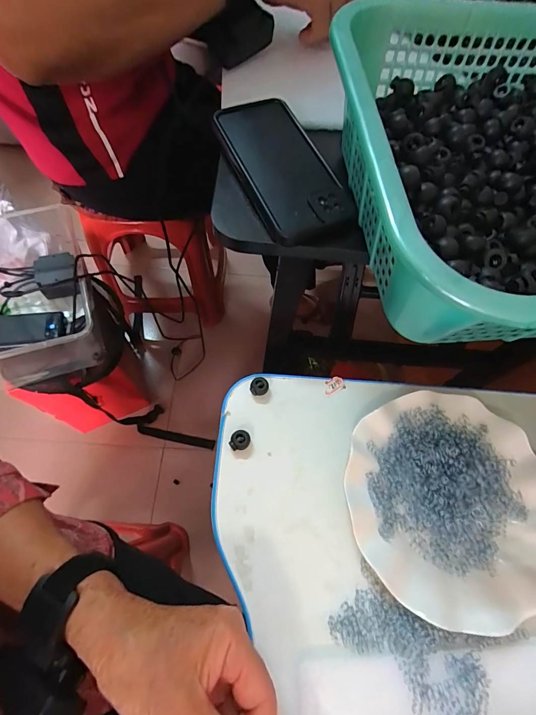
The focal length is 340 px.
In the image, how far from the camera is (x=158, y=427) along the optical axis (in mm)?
966

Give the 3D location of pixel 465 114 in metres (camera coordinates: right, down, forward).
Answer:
(0.171, -0.211, 0.298)

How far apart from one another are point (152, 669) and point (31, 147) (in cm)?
70.7

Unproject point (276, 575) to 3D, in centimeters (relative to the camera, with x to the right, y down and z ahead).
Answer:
(0.7, 17.7, 28.0)

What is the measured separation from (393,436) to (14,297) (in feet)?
2.54

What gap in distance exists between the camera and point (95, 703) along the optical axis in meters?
0.32

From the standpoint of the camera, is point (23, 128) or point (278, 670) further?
point (23, 128)

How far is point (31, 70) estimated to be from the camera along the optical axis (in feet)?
1.04

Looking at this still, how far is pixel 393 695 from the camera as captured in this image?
0.24 m

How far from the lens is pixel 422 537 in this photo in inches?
11.54

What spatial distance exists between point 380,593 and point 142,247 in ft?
4.12

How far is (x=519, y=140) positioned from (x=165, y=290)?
44.07 inches

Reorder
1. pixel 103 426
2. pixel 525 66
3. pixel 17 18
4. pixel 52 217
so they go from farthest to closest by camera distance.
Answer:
pixel 52 217 → pixel 103 426 → pixel 525 66 → pixel 17 18

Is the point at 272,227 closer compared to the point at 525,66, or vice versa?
the point at 272,227

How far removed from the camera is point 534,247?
26.5 centimetres

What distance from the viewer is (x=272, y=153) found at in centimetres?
31.6

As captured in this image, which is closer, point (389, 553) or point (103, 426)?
point (389, 553)

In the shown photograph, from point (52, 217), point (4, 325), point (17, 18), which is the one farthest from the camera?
point (52, 217)

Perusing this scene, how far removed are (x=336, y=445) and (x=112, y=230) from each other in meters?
0.70

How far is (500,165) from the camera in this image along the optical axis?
289 millimetres

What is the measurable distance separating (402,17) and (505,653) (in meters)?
0.51

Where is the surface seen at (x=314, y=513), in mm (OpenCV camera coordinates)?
(41, 136, 301)

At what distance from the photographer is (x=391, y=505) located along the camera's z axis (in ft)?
0.97
